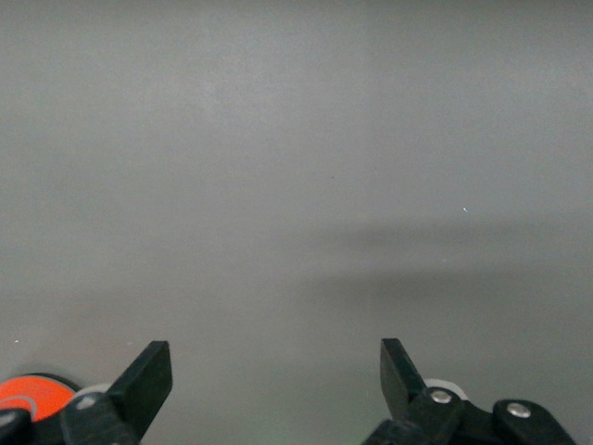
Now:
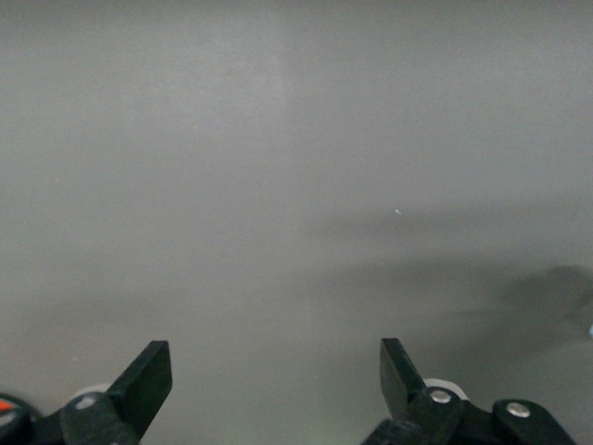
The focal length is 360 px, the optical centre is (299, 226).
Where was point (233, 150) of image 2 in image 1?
[310, 141]
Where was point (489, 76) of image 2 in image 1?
[565, 81]
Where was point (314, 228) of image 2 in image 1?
[383, 222]
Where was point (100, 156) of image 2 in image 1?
[177, 140]
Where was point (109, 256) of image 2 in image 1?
[176, 241]
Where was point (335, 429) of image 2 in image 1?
hidden
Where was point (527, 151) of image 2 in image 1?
out of view
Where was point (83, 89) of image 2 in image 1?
[167, 74]
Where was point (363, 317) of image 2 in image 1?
[423, 312]
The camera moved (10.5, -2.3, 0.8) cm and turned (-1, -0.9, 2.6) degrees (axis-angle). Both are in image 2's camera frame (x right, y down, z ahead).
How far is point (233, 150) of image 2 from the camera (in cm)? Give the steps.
Same point in image 1: (310, 141)
Lens distortion: small
Corrected for the turn = (310, 141) rotated by (1, 0.9, -2.6) degrees = (312, 134)
Parallax in x = 312 - 233 = 79 px
Pixels from centre = 312 - 299 = 13 px
Depth = (focal length × move right - pixels from centre × move ahead) / parallax = (360 × 10.5 - 13 × 0.8) / 79 = (3780 - 10.4) / 79 = 3769.6 / 79 = 47.7 cm
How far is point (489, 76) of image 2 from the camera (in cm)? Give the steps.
Same point in image 1: (565, 81)
Lens distortion: small
Corrected for the turn = (565, 81) rotated by (1, 0.9, -2.6) degrees = (569, 60)
Parallax in x = 569 - 489 = 80 px
Pixels from centre = 569 - 299 = 270 px
Depth = (focal length × move right - pixels from centre × move ahead) / parallax = (360 × 10.5 - 270 × 0.8) / 80 = (3780 - 216) / 80 = 3564 / 80 = 44.5 cm
